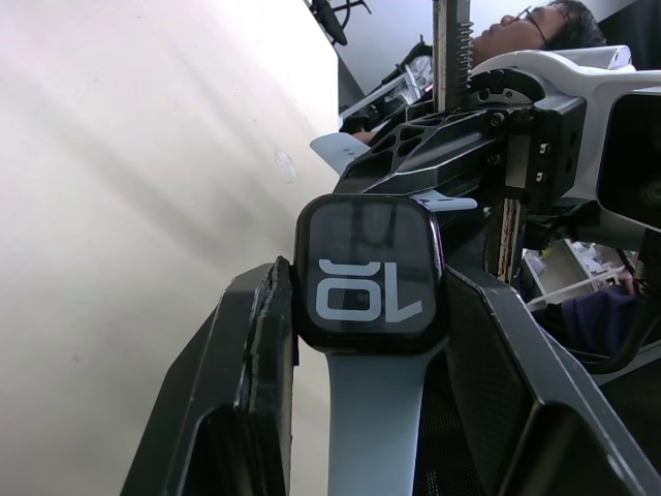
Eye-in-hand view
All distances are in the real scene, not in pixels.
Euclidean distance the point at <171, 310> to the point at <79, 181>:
4.8 cm
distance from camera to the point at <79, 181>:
12.1 cm
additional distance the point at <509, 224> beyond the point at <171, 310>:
2.6 cm
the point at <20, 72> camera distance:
11.9 cm
